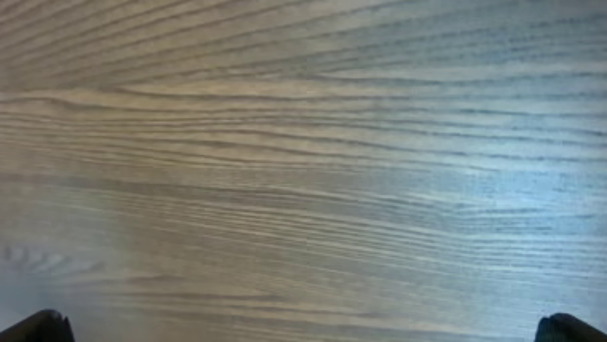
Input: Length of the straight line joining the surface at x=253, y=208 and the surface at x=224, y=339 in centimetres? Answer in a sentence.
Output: They're about 16.3 centimetres apart.
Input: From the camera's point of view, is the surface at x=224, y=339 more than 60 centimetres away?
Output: No.
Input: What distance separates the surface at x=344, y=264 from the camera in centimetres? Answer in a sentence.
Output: It's 31.6 centimetres away.
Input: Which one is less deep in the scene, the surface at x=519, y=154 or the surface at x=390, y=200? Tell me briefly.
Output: The surface at x=519, y=154, it seems.
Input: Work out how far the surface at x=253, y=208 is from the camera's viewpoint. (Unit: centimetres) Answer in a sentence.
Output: That's 32.4 centimetres.
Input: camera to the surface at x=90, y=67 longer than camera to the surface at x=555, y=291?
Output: Yes.
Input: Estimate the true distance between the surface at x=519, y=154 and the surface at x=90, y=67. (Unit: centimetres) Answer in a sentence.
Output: It comes to 24.9 centimetres.
